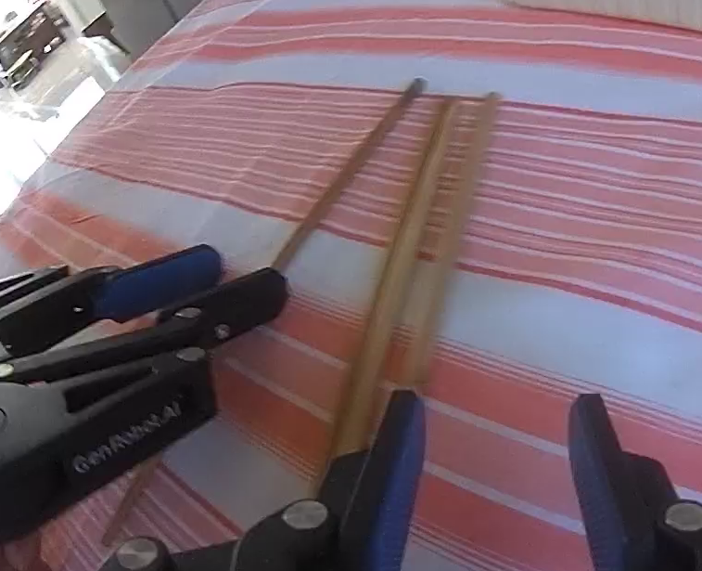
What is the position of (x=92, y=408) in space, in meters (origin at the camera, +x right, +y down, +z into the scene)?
(-0.062, 0.029, 0.123)

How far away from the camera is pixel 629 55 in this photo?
8.00 inches

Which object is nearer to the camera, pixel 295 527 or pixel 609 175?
pixel 295 527

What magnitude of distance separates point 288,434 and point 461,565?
2.66 inches

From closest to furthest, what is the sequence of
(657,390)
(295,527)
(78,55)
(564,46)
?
(295,527)
(657,390)
(564,46)
(78,55)

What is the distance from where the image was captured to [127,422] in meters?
0.124

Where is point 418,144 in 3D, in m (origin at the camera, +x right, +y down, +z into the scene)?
(0.026, -0.056, 0.223)

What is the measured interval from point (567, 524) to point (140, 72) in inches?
18.57

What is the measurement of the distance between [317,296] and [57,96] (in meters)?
4.719

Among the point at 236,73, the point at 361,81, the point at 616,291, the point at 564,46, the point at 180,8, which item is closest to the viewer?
the point at 616,291

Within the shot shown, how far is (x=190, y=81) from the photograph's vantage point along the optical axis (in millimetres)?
371

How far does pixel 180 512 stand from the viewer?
173 millimetres

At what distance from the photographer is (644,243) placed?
0.503 feet

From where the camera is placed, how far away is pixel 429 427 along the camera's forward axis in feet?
0.501

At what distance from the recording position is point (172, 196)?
28.8cm

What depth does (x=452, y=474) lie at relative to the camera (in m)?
0.142

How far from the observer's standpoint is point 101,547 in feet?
0.586

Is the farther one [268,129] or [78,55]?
[78,55]

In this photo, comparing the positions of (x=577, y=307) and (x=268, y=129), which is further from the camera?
(x=268, y=129)

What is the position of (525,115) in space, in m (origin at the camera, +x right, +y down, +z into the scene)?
(0.066, -0.067, 0.208)

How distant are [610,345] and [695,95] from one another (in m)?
0.112

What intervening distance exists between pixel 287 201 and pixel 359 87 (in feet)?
0.244

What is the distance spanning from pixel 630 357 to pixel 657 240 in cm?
4.0
